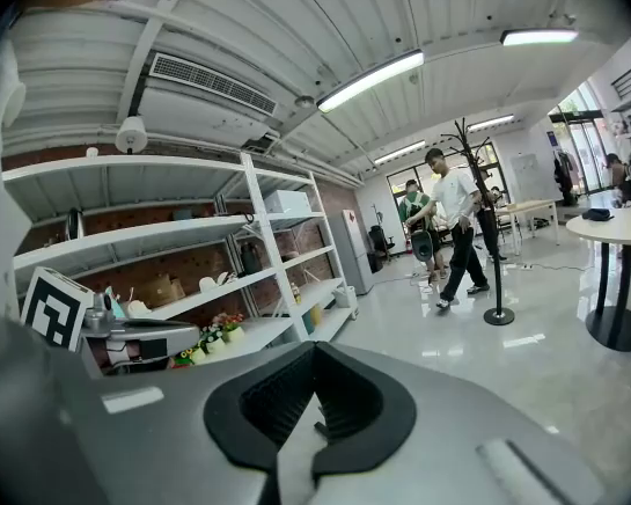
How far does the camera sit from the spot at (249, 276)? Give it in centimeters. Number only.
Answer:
106.8
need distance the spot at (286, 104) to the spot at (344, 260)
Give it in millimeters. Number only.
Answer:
2378
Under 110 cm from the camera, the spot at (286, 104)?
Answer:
no
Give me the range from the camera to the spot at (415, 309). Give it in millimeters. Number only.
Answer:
1807
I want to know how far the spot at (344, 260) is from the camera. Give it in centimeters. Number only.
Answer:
286.9
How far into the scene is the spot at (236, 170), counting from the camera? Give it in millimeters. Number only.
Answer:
1181
